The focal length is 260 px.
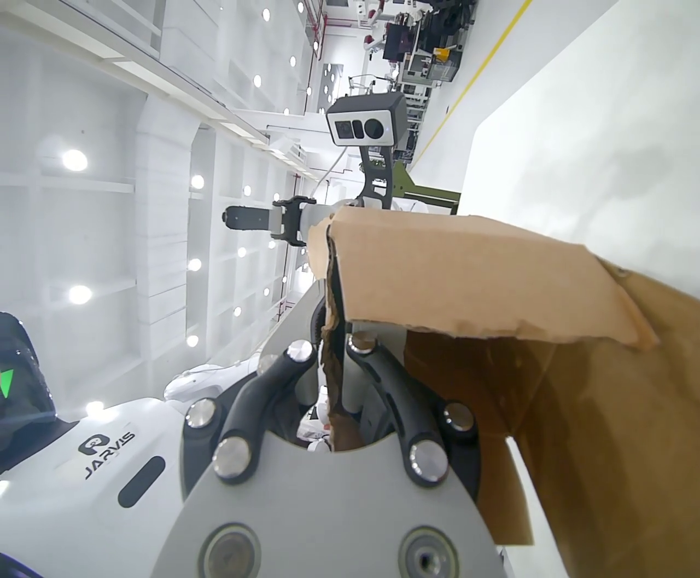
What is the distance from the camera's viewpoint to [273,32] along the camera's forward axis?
474.4cm

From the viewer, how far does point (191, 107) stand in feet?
12.365

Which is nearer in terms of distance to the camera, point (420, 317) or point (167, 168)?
point (420, 317)

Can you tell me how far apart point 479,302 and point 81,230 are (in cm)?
469.5

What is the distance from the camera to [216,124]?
414.5 cm

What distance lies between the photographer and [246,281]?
5.760 meters

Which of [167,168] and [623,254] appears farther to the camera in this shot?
[167,168]

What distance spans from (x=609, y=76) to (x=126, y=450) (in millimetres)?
690

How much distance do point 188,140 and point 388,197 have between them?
16.740 ft

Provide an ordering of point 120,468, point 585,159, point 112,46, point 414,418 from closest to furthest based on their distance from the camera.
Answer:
point 414,418 → point 585,159 → point 120,468 → point 112,46

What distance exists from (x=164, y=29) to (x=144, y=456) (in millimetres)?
4963

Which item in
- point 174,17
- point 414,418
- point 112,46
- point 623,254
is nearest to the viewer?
point 414,418

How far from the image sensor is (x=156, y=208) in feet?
12.594

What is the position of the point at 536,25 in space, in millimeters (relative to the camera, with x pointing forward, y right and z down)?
(1248, 1022, -1313)

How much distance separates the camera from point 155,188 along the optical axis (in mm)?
3759

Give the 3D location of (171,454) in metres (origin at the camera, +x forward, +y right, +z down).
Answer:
(0.337, -0.244, 0.256)

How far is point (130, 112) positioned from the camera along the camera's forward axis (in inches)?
136.33

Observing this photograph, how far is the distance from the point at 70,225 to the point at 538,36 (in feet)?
16.100

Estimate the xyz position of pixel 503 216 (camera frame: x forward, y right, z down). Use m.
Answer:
(0.410, 0.253, -0.089)

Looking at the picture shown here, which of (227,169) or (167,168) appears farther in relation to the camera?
(227,169)

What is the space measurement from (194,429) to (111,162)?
4838mm

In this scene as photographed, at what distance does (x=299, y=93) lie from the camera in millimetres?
5752

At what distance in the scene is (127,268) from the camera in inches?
148.23
